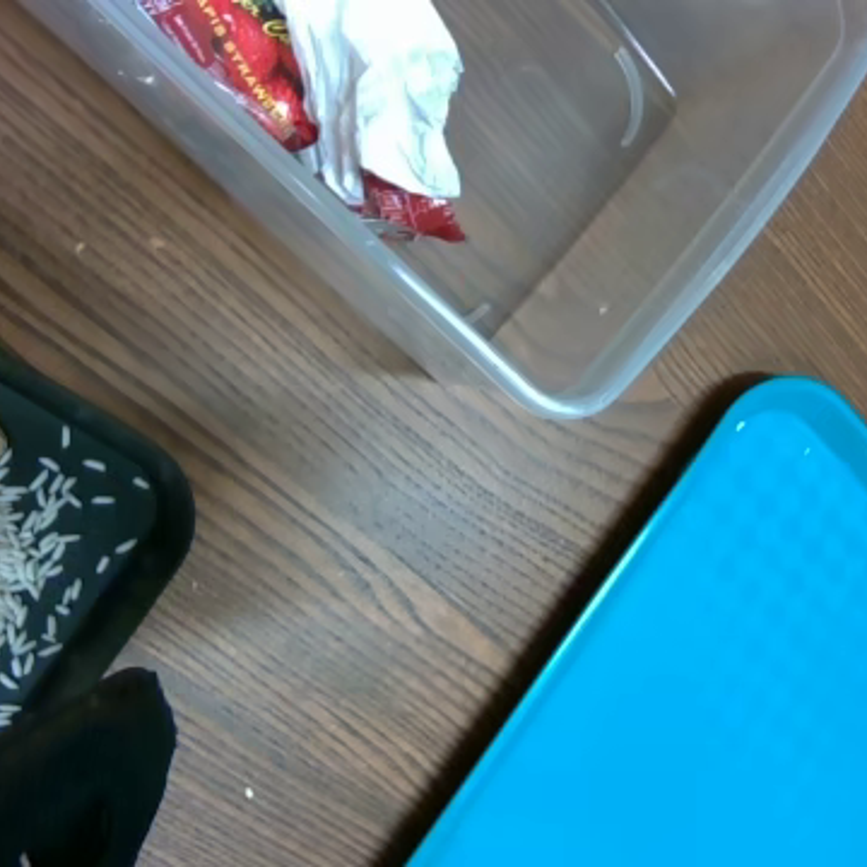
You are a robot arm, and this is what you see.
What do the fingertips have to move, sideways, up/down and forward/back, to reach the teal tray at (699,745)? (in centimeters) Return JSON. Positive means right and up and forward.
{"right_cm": 6.7, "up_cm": -19.8, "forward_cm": 17.4}
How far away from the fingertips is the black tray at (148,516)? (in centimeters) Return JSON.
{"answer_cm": 19.0}
